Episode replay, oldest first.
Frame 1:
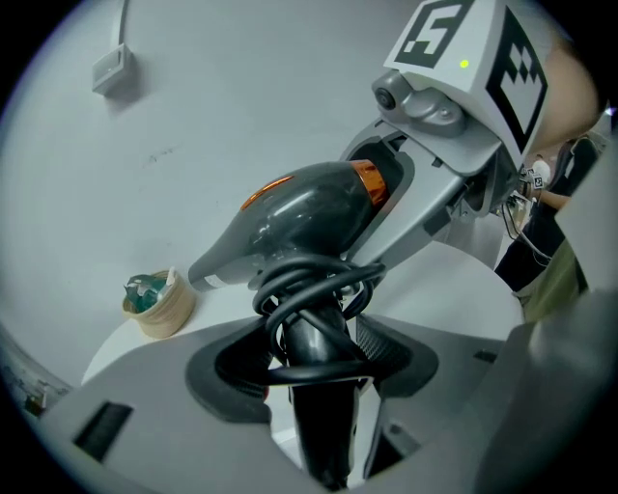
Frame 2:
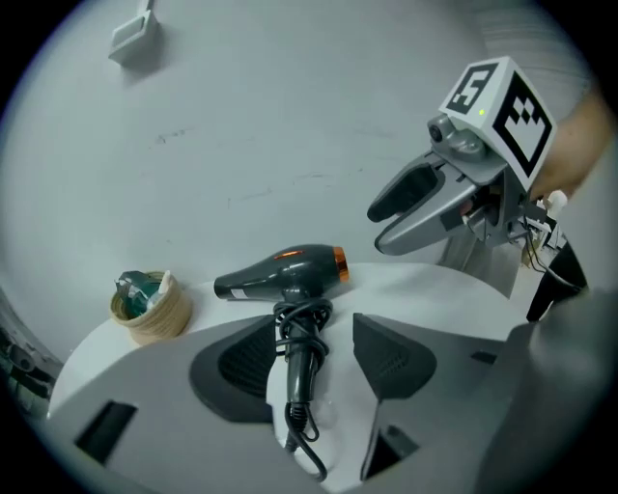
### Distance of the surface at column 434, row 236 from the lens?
91 millimeters

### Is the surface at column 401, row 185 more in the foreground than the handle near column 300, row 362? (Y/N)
N

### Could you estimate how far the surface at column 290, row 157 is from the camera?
258 millimeters

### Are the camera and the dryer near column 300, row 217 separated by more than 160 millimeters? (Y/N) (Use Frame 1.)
N

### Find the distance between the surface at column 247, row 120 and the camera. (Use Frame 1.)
244 millimeters

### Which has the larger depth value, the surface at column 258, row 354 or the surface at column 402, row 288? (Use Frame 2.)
the surface at column 402, row 288

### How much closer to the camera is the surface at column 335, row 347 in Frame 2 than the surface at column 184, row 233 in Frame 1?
114 millimeters

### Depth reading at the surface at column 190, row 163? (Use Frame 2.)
198 millimeters

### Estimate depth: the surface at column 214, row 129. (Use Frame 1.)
225 millimeters

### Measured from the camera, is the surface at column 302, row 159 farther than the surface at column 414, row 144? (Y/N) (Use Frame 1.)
Y

